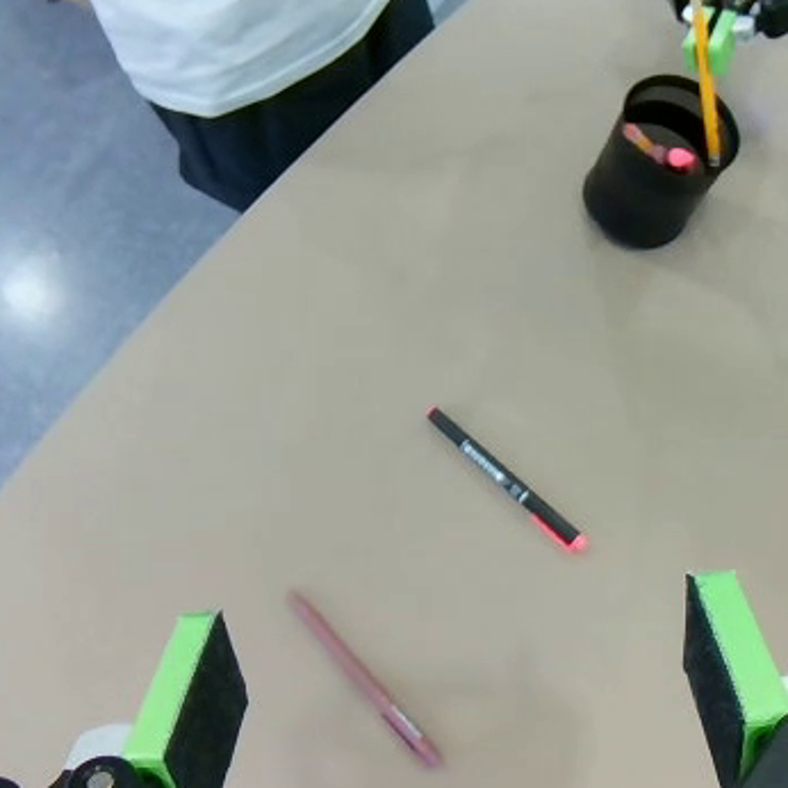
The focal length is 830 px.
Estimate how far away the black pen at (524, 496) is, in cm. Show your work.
Physical size ~ 13.4 cm
Edges: (431, 411), (583, 549)
Size in the image = sqrt((583 - 431)**2 + (549 - 411)**2) = 205 px
Depth = focal length * physical size / size in the image = 830 * 13.4 / 205 = 54.3 cm
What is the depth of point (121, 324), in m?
1.675
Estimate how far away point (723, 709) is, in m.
0.120
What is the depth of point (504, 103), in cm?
65.4
